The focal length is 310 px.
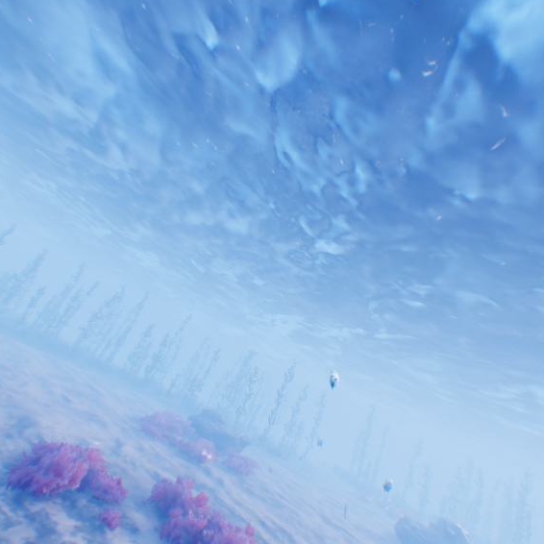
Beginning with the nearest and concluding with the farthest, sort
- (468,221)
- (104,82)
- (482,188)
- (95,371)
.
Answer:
(482,188), (468,221), (104,82), (95,371)

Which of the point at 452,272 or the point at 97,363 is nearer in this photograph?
the point at 452,272

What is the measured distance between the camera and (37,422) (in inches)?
376

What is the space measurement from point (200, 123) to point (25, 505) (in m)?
13.7

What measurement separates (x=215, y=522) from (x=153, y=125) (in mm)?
16110

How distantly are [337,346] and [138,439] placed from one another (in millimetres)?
26650

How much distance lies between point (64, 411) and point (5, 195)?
42025 millimetres

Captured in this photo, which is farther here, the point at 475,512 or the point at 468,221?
the point at 475,512

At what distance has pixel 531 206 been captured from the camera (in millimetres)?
10447

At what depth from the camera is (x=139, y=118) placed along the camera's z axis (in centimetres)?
1534

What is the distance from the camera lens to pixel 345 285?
2143 cm

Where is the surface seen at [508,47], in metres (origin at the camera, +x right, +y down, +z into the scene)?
(5.53, -5.22, 7.35)

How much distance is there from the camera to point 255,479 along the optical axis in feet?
50.2

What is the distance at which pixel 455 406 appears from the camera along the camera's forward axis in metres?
36.6

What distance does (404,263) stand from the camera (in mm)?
16298

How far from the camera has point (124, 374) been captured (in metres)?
29.4

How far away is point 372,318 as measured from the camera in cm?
2435

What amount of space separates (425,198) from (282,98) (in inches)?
258

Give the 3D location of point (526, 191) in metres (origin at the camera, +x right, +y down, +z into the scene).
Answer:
(8.30, -2.60, 10.10)

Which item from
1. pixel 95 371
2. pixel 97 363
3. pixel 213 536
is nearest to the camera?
pixel 213 536

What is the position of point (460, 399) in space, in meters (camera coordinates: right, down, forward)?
(20.74, 14.03, 33.19)

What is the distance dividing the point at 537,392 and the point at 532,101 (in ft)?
80.5
